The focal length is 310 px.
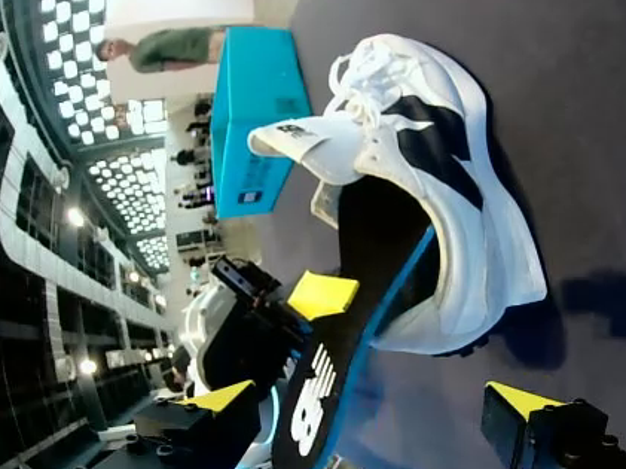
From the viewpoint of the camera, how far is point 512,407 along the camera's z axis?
6.8cm

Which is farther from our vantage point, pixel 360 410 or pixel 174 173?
pixel 174 173

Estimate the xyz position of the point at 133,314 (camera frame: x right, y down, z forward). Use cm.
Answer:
(-452.6, 176.6, 663.4)

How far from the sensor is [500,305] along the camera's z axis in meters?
0.164

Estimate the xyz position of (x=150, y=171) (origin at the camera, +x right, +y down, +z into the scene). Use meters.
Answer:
(-3.758, -1.501, 6.431)

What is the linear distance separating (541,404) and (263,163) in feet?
1.928

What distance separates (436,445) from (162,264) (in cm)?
811.5

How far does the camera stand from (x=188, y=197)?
267.20 inches

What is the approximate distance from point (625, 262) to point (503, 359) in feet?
0.434

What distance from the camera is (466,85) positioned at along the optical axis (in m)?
0.201

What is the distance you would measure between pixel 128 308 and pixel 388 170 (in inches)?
317.44

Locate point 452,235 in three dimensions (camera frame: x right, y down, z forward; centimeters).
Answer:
(7.5, 0.0, 15.8)

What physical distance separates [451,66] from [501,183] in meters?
0.105

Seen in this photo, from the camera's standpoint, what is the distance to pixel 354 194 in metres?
0.211

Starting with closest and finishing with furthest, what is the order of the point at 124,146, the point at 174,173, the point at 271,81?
the point at 271,81
the point at 124,146
the point at 174,173

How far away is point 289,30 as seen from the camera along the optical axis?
1.969 feet

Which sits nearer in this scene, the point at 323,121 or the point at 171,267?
the point at 323,121

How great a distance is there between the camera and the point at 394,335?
0.526 ft

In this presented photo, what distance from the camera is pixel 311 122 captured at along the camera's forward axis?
0.189 meters

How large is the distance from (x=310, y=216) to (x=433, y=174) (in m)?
0.404

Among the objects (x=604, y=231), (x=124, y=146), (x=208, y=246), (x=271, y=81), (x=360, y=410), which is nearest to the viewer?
(x=604, y=231)

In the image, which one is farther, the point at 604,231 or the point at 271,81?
the point at 271,81

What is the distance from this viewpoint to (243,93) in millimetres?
493
